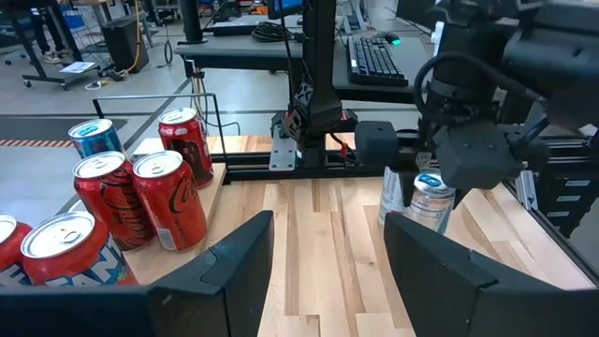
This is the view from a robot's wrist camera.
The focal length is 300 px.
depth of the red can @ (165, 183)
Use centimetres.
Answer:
It's 33.4 centimetres away.
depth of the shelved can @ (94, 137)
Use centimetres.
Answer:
It's 39.0 centimetres away.
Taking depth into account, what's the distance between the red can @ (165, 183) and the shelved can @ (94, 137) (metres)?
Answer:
Approximately 0.143 metres.
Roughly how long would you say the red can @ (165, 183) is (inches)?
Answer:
Around 5.0 inches long.
